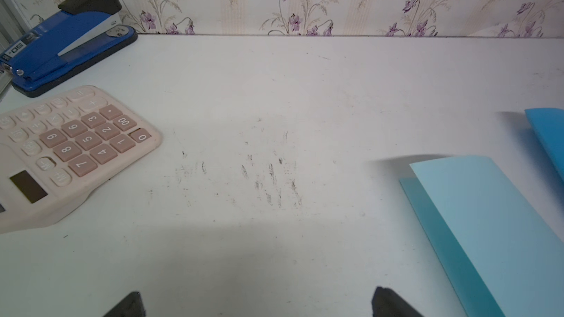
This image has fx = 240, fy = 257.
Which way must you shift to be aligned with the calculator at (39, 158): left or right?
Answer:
left
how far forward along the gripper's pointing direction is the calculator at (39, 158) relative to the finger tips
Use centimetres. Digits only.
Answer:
11.4
